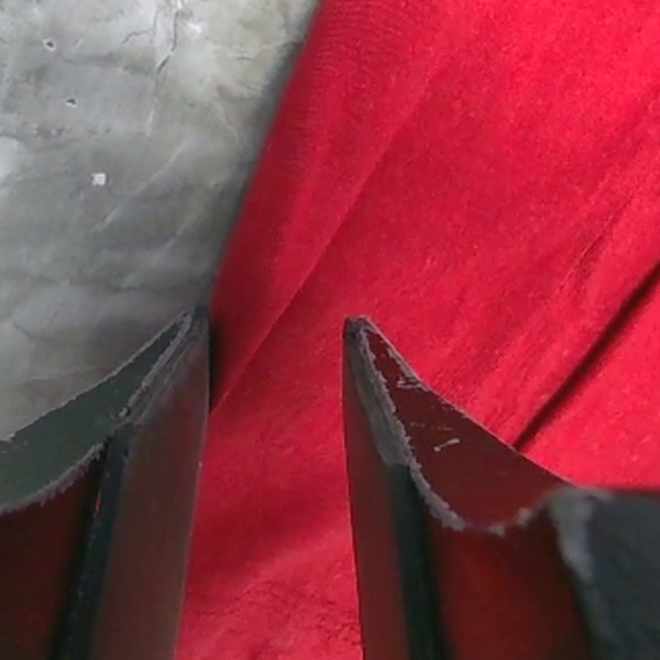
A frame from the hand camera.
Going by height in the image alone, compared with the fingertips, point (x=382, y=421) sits lower.
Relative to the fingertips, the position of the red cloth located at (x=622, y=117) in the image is higher.
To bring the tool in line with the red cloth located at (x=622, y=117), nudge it right.
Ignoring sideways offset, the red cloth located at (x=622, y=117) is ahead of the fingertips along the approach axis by 0.072 m.
